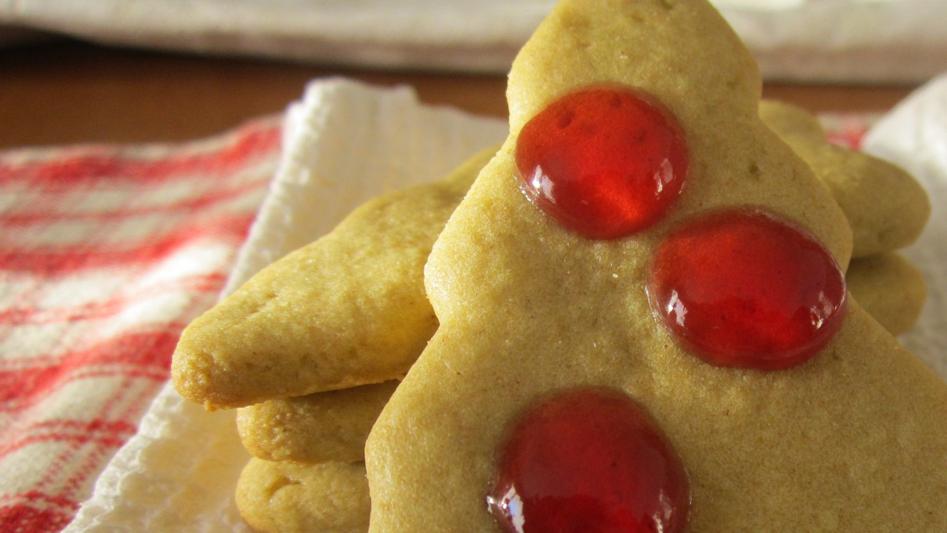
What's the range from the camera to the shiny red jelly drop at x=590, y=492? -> roughly 13.4 cm
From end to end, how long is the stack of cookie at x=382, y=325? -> roughly 8.2 cm
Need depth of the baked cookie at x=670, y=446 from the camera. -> roughly 14.0 cm
